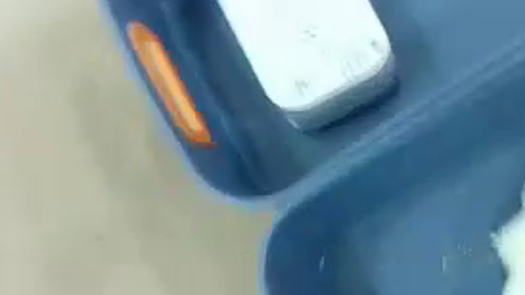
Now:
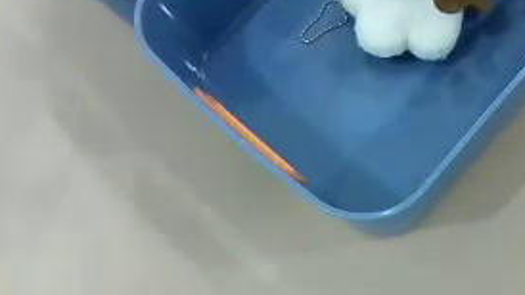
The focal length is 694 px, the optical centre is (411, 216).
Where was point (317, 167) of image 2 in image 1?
out of view
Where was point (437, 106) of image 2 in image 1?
out of view
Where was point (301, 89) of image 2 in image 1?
out of view
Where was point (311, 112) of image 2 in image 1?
out of view
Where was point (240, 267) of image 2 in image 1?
out of view
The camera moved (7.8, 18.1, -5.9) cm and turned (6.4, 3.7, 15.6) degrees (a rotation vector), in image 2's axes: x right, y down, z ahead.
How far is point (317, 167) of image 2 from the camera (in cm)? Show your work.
Same point in image 1: out of view, so can't triangulate
Depth by eye ≈ 41.9 cm
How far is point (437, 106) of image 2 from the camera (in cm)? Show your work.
Same point in image 1: out of view, so can't triangulate
Depth by eye ≈ 42.2 cm
